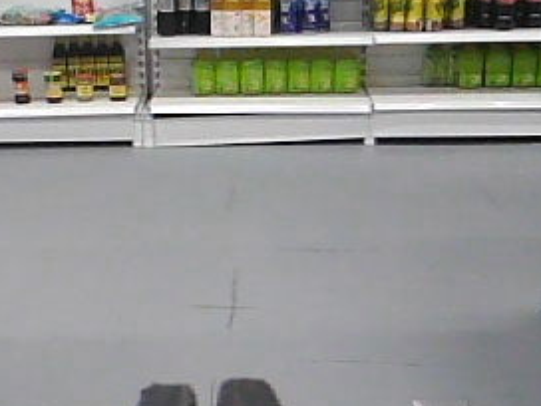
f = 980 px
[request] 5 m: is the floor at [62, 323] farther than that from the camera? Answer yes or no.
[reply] No
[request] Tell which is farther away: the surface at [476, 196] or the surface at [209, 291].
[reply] Between the surface at [476, 196] and the surface at [209, 291], the object deeper in the scene is the surface at [476, 196].
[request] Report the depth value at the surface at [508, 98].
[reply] The surface at [508, 98] is at a depth of 4.04 m.
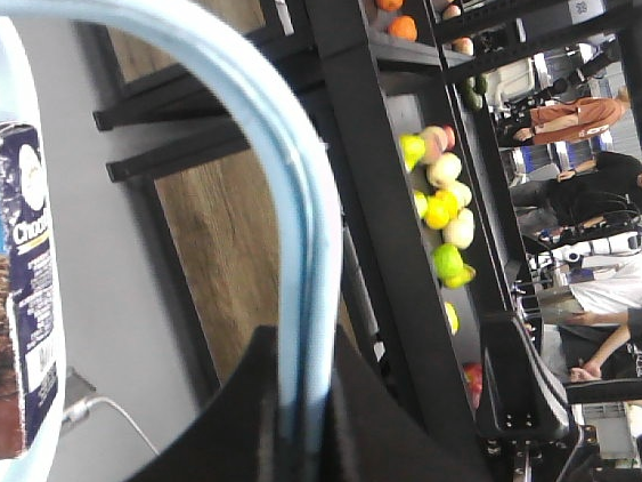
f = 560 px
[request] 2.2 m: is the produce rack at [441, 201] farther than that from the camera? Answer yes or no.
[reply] No
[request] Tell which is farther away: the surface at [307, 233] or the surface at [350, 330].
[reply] Between the surface at [307, 233] and the surface at [350, 330], the object deeper in the scene is the surface at [350, 330].
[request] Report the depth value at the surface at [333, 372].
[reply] The surface at [333, 372] is at a depth of 0.10 m.
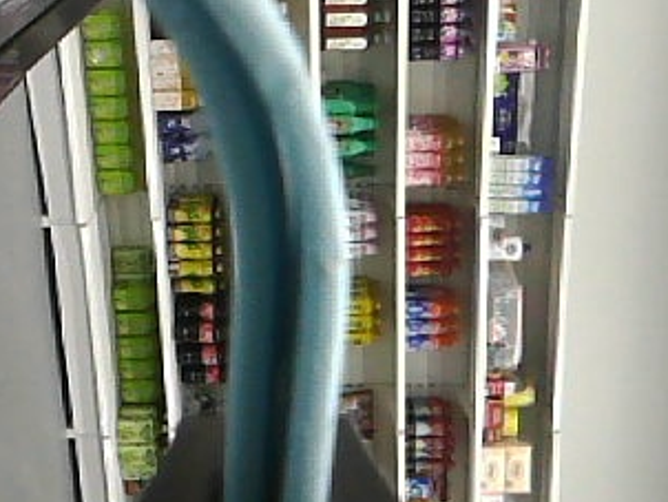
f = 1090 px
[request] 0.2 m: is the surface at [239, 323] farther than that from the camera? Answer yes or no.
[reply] No
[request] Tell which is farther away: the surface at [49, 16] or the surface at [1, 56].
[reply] Between the surface at [49, 16] and the surface at [1, 56], the object deeper in the scene is the surface at [49, 16].
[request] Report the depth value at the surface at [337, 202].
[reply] The surface at [337, 202] is at a depth of 0.09 m.
